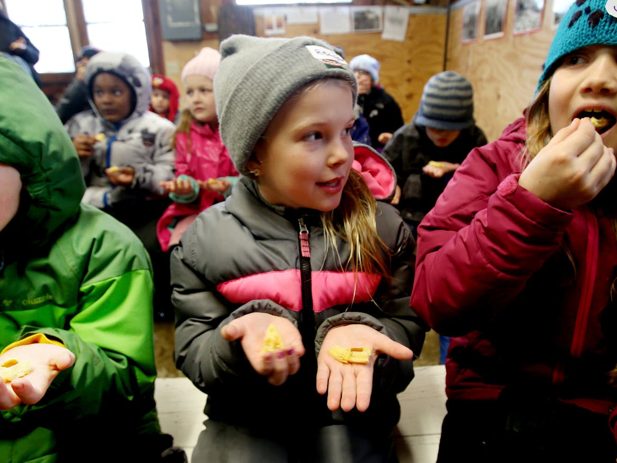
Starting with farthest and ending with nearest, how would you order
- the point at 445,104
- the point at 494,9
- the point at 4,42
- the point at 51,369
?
the point at 494,9 → the point at 4,42 → the point at 445,104 → the point at 51,369

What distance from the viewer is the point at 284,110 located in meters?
0.77

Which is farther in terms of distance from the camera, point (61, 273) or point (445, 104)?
point (445, 104)

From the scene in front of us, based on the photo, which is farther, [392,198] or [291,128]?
[392,198]

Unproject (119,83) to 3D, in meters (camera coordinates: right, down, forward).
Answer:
(-0.93, -0.73, 2.06)

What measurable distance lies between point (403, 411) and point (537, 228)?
0.70m

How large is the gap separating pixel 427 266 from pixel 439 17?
3.81 metres

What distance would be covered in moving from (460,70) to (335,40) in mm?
1208

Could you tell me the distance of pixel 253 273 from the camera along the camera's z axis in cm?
84

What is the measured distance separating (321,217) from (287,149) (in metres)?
0.17

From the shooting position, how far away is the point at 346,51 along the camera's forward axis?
402cm

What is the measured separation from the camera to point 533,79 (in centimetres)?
233

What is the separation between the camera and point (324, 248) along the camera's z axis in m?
0.85

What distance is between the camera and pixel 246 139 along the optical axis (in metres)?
0.79

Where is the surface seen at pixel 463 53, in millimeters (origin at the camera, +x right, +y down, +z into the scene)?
(1293, -1477, 3519)

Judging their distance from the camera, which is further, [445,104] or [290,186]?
[445,104]

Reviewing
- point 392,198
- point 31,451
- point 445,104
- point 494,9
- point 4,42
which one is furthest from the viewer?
point 494,9

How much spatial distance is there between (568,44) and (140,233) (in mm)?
1828

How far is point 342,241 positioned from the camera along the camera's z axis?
0.87 m

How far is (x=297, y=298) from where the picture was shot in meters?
0.83

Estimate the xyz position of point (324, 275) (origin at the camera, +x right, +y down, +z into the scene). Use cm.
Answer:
(3, 9, 84)

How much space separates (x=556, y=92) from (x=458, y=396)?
25.2 inches

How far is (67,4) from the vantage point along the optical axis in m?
4.26
